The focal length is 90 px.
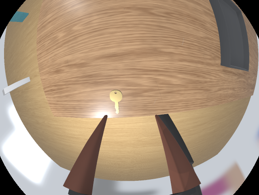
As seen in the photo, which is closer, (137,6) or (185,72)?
(137,6)

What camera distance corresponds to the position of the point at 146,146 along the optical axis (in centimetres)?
137.7

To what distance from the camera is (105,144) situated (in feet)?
4.435

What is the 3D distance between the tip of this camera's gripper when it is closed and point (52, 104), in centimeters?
19.8

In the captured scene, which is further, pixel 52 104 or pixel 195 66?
pixel 52 104

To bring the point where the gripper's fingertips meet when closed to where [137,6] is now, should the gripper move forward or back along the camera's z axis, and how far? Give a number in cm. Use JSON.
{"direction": "back", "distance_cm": 5.1}

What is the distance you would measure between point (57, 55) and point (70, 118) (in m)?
1.344

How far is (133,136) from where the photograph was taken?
4.107ft

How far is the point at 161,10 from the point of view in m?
0.089

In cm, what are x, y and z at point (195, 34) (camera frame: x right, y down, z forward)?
(12.3, -11.7, 10.1)

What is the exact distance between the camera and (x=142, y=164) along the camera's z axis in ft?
5.680

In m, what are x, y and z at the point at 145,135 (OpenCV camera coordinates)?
(0.242, 0.567, 1.243)

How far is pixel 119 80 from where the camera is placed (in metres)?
0.142

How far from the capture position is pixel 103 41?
11.4 centimetres

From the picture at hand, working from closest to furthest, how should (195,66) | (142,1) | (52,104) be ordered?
(142,1), (195,66), (52,104)

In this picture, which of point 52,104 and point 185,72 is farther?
point 52,104

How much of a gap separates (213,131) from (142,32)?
2.566m

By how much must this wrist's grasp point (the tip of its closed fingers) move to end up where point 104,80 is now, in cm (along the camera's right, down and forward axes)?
(-4.6, -5.8, 0.3)

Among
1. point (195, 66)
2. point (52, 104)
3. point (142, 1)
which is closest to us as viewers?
point (142, 1)

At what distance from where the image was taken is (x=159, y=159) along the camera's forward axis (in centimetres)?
165.0

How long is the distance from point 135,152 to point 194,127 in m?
1.191

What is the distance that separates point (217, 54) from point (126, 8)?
0.678 feet

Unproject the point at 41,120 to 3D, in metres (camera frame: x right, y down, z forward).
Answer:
(-1.937, 0.505, 1.217)

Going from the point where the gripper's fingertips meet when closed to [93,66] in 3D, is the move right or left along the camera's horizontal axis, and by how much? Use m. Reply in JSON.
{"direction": "left", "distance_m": 0.062}

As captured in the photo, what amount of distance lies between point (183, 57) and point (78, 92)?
202 mm

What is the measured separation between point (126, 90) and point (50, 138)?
8.692 ft

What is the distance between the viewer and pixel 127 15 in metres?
0.096
